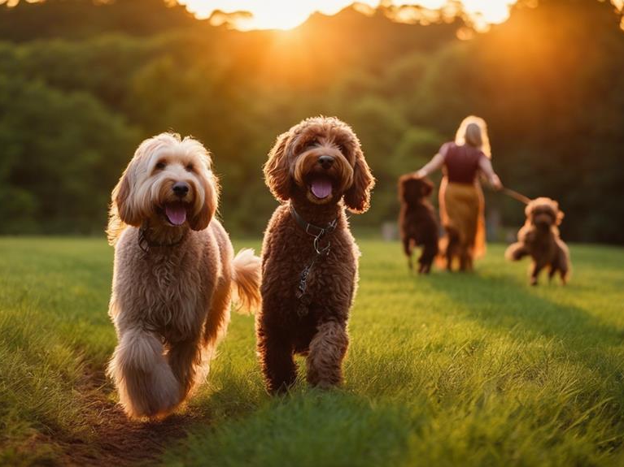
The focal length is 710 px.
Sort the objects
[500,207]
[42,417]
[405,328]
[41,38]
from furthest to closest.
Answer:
1. [41,38]
2. [500,207]
3. [405,328]
4. [42,417]

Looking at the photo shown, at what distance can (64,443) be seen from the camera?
4.61 meters

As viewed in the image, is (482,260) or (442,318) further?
(482,260)

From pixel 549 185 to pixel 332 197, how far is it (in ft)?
120

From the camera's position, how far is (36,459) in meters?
4.19

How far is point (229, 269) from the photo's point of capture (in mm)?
6296

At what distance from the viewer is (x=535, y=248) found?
12.6 metres

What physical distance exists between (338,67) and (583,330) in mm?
48867

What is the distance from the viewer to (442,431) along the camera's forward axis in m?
3.86

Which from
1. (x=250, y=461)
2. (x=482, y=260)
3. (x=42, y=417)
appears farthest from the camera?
(x=482, y=260)

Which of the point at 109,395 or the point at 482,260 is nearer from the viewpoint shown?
the point at 109,395

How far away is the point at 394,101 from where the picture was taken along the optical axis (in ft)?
170

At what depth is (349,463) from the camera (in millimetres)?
3473

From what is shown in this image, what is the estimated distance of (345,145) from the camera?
17.5 ft

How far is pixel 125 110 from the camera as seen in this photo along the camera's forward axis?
156ft

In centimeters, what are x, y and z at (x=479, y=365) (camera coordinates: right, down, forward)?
(130, 103, 557)

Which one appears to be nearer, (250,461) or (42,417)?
(250,461)

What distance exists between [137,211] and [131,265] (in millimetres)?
456

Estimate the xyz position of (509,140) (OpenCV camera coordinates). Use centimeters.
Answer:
(1112, -527, 4057)

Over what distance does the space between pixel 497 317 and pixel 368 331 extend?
1928 mm

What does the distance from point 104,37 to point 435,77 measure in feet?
78.4

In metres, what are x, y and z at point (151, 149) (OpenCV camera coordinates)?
(-1.18, -0.61, 5.20)

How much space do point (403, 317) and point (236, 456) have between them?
458cm
